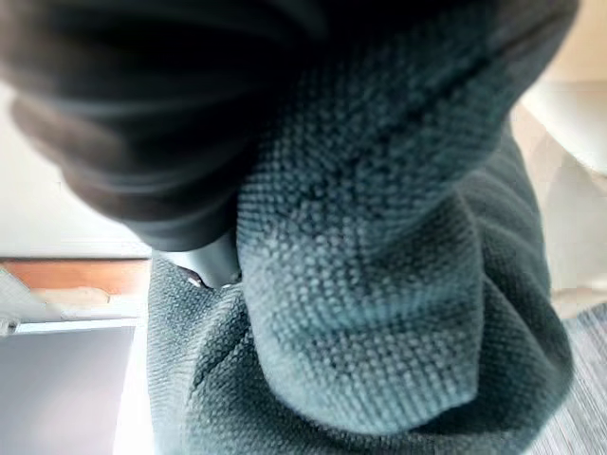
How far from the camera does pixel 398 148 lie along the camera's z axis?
5.5 centimetres

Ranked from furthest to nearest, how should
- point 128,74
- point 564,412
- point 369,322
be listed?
point 564,412, point 369,322, point 128,74

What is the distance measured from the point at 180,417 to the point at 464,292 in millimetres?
87

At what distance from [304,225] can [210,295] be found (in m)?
0.045

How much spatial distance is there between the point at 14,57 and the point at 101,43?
0.015 metres

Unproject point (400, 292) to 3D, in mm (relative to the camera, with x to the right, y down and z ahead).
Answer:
(25, 11, 66)

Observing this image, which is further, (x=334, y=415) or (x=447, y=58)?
(x=334, y=415)

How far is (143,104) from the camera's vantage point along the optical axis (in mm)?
51

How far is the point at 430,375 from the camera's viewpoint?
0.221 ft

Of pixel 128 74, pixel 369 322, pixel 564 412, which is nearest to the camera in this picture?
pixel 128 74

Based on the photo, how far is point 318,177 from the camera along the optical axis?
0.062 meters

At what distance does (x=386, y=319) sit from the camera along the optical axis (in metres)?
0.068

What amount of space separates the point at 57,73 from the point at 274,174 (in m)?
0.040

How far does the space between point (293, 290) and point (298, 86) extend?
0.044m

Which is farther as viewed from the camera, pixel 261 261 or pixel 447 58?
pixel 261 261

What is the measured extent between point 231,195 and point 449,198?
0.050 metres

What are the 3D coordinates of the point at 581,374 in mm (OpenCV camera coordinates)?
(573, 261, 581)

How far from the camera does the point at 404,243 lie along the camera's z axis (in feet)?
0.217

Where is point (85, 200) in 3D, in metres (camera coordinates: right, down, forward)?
(-0.044, -0.009, 0.065)

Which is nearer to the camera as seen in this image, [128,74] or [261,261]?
[128,74]

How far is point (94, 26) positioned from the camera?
44 mm

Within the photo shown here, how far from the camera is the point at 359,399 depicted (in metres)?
0.071

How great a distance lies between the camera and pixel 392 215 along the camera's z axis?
0.061 metres
